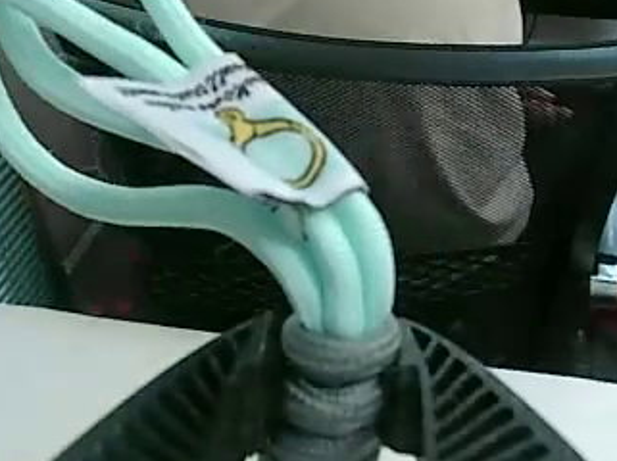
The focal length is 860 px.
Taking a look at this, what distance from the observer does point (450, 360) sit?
0.398 ft

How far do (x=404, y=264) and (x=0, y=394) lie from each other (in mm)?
386

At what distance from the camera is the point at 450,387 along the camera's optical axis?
115 mm

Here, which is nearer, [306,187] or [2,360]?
[306,187]

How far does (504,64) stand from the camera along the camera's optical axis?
0.554 m

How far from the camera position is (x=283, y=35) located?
0.575 m

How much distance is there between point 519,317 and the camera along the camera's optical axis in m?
0.846

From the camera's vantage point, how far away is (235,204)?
13.5cm

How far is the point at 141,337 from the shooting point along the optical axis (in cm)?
60.8

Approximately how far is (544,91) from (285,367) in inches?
20.91

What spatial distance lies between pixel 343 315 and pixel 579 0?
187.9 centimetres

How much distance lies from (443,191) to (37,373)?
349mm

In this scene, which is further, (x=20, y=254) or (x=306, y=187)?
(x=20, y=254)

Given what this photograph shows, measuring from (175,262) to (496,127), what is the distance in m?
0.343

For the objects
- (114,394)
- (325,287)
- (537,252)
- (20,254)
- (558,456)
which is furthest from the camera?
(20,254)

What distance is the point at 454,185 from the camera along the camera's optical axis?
2.371 ft

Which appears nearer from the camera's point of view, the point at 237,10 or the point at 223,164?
the point at 223,164

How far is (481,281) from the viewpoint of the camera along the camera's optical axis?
826 mm

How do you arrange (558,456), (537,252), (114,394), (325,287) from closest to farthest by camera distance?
(558,456)
(325,287)
(114,394)
(537,252)

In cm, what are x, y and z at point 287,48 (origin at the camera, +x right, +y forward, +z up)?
(-1.4, 57.0, 12.0)

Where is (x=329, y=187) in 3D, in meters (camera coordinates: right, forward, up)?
(0.003, 0.125, 0.006)

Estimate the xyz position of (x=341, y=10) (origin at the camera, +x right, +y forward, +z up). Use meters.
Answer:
(0.029, 0.776, 0.199)

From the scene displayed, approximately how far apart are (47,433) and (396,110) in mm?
348
